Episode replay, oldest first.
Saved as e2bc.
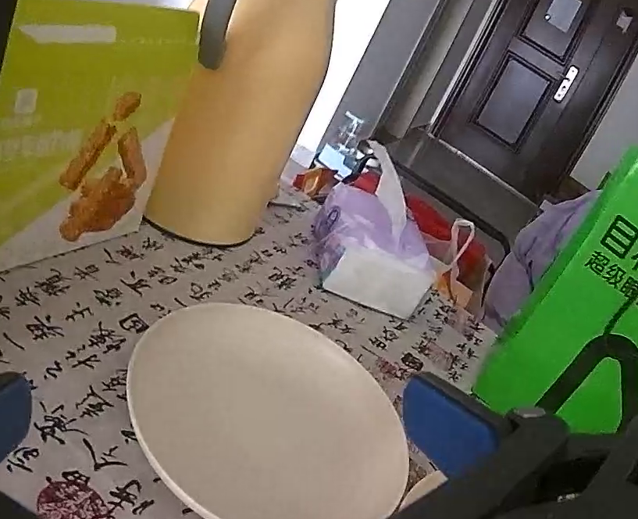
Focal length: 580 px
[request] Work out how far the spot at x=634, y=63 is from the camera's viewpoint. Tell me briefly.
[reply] Maybe 4.18 meters.
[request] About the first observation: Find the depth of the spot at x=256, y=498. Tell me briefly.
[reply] 0.35 meters from the camera.
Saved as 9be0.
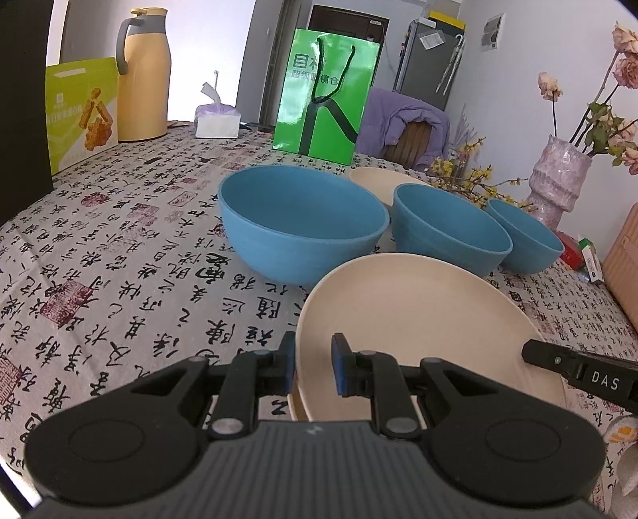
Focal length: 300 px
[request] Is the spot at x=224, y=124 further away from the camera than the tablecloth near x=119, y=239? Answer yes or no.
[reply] Yes
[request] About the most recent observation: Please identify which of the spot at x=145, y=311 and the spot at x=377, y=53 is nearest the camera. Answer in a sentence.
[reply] The spot at x=145, y=311 is the nearer one.
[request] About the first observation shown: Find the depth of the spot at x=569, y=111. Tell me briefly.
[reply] About 4.58 meters.
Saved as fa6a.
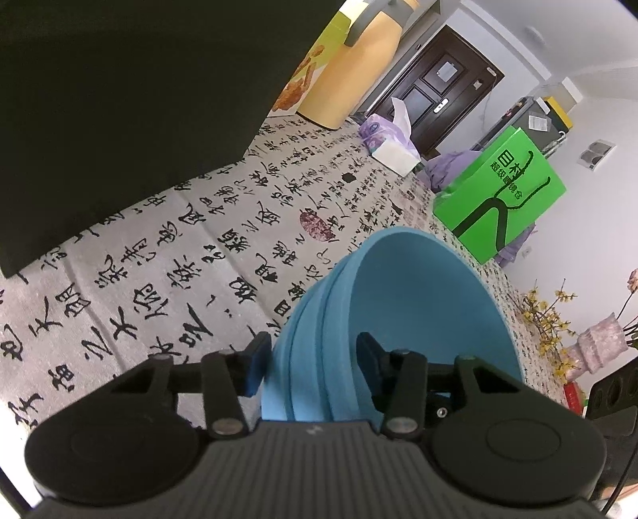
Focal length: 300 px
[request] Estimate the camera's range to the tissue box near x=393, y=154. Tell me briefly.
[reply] About 0.59 meters from the camera.
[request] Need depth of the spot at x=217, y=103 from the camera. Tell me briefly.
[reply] About 0.19 meters.
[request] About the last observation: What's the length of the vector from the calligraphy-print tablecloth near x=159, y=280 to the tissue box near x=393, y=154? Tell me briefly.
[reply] About 0.55 meters apart.
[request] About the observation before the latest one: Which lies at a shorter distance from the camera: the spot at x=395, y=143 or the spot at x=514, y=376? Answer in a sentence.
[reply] That's the spot at x=514, y=376.
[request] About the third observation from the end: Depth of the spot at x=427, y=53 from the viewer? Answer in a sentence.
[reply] The depth is 4.10 meters.
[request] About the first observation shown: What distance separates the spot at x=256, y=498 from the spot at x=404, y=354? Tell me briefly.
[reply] 0.26 meters
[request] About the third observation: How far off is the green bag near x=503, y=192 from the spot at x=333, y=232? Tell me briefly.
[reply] Best guess: 0.45 meters.
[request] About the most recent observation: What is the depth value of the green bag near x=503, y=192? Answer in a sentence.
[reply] The green bag near x=503, y=192 sits about 0.54 meters away.
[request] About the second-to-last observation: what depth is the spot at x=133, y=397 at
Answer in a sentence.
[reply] It's roughly 0.06 meters from the lens.
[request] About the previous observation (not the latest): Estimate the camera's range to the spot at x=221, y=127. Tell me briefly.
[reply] 0.62 meters.
